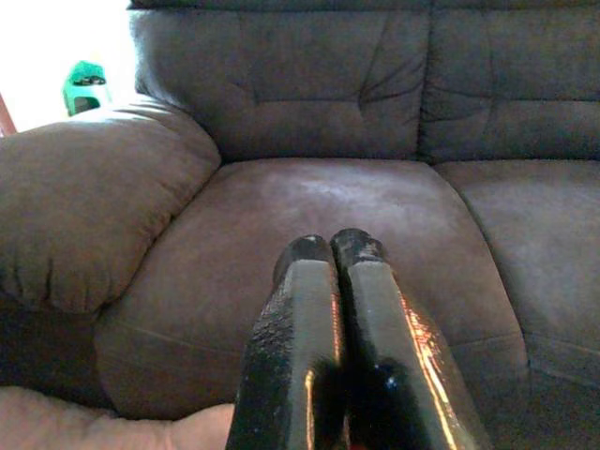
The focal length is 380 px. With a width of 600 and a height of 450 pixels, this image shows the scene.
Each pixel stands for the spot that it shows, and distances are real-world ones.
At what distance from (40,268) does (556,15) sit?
1.030 metres

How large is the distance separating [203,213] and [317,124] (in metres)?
0.357

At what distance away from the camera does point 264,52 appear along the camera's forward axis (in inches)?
31.58

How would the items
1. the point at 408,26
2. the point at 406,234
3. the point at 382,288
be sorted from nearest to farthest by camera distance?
the point at 382,288 → the point at 406,234 → the point at 408,26

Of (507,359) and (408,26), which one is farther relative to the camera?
(408,26)

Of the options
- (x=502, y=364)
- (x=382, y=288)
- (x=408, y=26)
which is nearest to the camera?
(x=382, y=288)

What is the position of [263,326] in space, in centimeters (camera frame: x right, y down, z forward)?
(-0.7, 1.7, 6.4)

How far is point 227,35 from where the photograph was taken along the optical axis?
2.630 ft

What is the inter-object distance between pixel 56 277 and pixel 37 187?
0.113 metres

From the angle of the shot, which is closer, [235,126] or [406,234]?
[406,234]

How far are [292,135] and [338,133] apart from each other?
0.102 metres

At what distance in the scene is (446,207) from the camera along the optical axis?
0.607 meters

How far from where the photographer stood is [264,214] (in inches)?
22.49

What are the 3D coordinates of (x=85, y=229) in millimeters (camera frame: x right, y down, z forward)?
(-244, 7, 425)

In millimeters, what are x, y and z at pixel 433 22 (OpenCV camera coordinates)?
(282, -434, 817)

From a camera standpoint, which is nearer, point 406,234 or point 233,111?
point 406,234

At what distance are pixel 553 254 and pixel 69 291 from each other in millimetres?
595

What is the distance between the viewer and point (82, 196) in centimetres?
45.1

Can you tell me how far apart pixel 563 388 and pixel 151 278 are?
505 millimetres

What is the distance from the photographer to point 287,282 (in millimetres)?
69

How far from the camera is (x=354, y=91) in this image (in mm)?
821

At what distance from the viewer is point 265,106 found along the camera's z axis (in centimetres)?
81.8

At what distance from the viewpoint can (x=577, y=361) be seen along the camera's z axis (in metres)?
0.429
